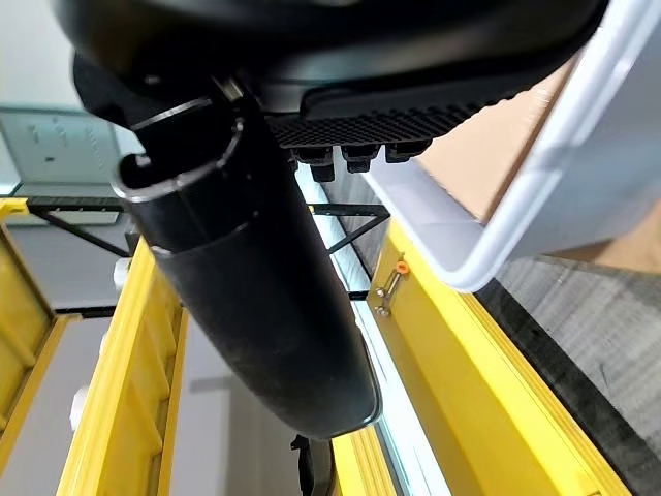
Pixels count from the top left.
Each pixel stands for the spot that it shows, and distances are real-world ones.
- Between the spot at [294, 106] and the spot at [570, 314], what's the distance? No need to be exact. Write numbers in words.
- eighty-six centimetres
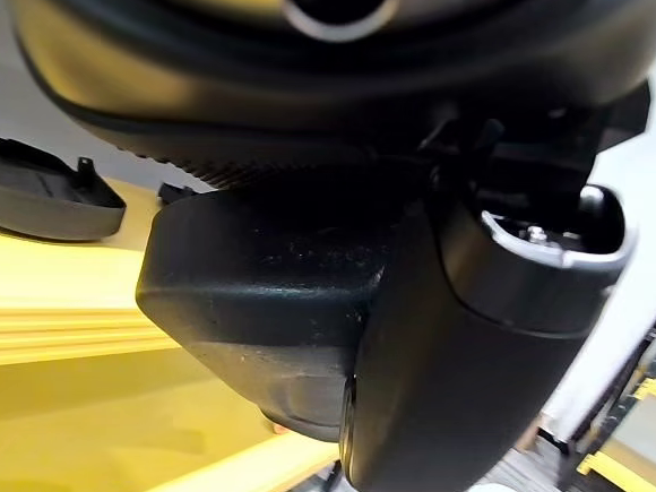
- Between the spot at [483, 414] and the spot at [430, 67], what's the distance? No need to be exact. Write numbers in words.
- seven centimetres
